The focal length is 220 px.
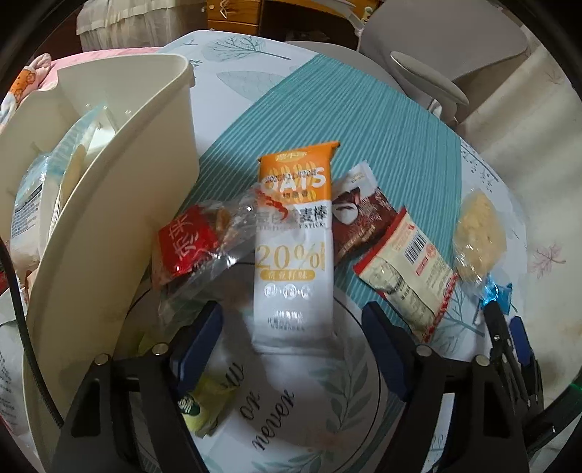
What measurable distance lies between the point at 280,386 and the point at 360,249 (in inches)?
4.12

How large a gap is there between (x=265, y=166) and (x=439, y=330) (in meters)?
0.183

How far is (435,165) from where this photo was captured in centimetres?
19.3

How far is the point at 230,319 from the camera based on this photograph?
12.8cm

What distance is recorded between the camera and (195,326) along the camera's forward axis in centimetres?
8.4

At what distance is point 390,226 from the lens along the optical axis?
148 mm

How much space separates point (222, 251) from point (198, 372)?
52mm

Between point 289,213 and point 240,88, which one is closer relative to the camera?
point 289,213

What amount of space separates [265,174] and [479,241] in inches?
7.21

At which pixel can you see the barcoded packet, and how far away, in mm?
[407,269], 138 mm

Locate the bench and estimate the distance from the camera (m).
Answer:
[320, 109], 0.184 m

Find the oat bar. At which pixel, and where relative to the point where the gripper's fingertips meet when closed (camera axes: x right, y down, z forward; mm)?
(295, 251), offset (3, -32, -17)

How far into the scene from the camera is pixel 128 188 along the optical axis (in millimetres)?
75

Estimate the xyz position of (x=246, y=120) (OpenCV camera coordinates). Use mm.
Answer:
(-37, -108, 168)

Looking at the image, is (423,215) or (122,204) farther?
(423,215)

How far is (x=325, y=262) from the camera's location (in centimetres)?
10.9

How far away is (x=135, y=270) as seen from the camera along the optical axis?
108 millimetres

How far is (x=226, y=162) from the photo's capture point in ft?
0.505

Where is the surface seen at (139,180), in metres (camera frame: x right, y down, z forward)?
(-0.066, -0.029, 0.079)

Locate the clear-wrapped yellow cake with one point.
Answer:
(480, 237)
